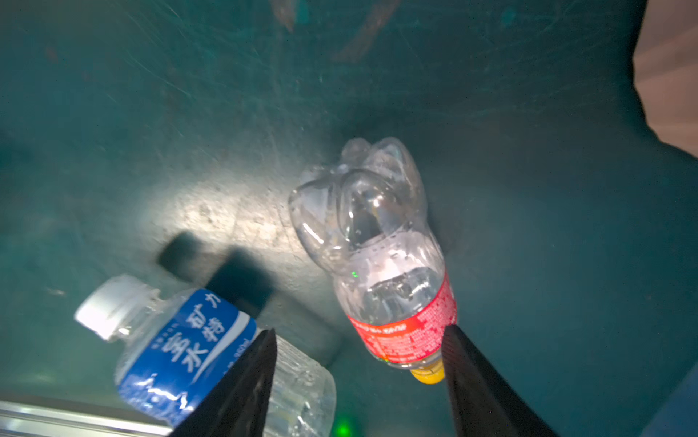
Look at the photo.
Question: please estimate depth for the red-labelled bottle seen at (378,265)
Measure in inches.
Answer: approx. 4.1 inches

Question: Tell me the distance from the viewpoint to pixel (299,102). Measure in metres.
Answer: approx. 0.140 metres

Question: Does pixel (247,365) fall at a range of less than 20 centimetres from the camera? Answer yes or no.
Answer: yes

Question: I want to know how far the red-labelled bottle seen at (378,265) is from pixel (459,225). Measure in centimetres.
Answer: approx. 8.3 centimetres

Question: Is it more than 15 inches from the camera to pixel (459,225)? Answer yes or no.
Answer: no

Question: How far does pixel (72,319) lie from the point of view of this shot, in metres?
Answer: approx. 0.196 metres

